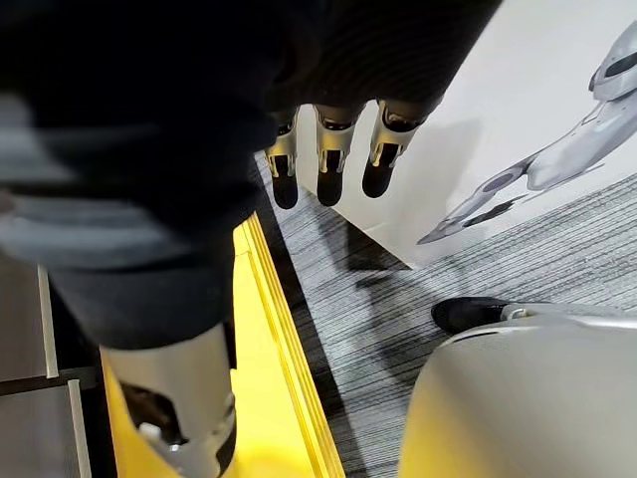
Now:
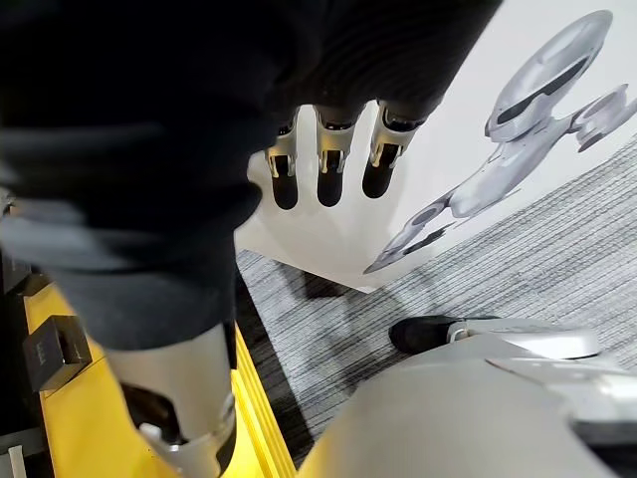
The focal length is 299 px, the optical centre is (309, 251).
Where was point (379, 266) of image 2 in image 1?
[435, 237]
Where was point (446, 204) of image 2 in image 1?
[524, 170]
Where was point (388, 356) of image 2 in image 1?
[429, 333]
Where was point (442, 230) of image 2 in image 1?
[510, 203]
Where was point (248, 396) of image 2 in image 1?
[289, 355]
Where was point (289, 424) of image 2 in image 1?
[321, 388]
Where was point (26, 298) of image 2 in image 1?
hidden
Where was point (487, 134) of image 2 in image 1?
[591, 88]
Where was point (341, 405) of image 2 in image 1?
[375, 376]
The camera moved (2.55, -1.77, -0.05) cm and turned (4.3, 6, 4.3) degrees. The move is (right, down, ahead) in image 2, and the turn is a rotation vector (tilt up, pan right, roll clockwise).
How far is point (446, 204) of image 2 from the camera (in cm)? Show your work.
Match in image 1: (524, 170)
Lens distortion: small
Corrected for the turn = (524, 170) rotated by (-4.3, -6, -4.3) degrees = (471, 185)
Shift in x = 471 - 446 = 25 px
Pixels from centre = 471 - 309 = 162 px
Depth = (focal length · move right - pixels from centre · move ahead) / shift = (299 · 2.55 - 162 · (-0.05)) / 25 = (762.45 - (-8.1)) / 25 = 770.55 / 25 = 30.8 cm
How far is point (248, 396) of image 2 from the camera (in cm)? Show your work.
Match in image 1: (289, 355)
Lens distortion: small
Corrected for the turn = (289, 355) rotated by (-4.3, -6, -4.3) degrees = (265, 385)
Shift in x = 265 - 248 = 17 px
Pixels from centre = 265 - 309 = -44 px
Depth = (focal length · move right - pixels from centre · move ahead) / shift = (299 · 2.55 - (-44) · (-0.05)) / 17 = (762.45 - 2.2) / 17 = 760.25 / 17 = 44.7 cm
